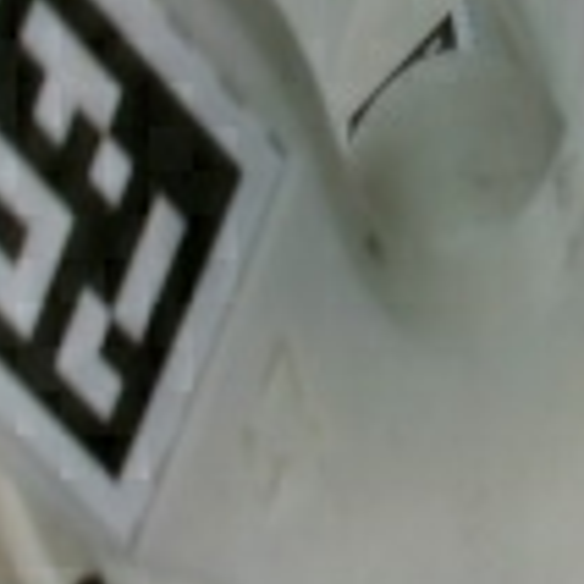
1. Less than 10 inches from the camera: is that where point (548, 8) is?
Yep
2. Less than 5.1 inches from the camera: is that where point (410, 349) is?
Yep
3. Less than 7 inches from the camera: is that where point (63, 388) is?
Yep
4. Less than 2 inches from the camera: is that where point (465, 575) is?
Nope
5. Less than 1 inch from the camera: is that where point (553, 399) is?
Nope
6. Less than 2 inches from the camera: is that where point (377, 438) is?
Nope
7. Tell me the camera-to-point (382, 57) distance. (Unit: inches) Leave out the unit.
7
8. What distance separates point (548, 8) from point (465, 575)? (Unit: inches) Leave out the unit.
4
